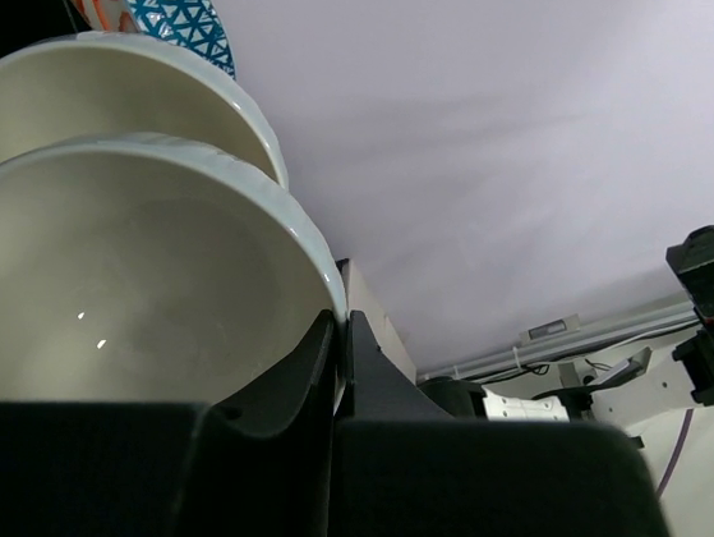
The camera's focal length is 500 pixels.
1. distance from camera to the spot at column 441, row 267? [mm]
Around 783mm
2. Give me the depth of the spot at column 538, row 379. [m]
Around 0.894m
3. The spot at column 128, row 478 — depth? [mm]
Around 31mm
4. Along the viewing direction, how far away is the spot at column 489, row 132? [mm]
Around 639mm
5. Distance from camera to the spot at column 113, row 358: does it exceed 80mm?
Yes
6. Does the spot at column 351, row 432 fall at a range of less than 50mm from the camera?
Yes
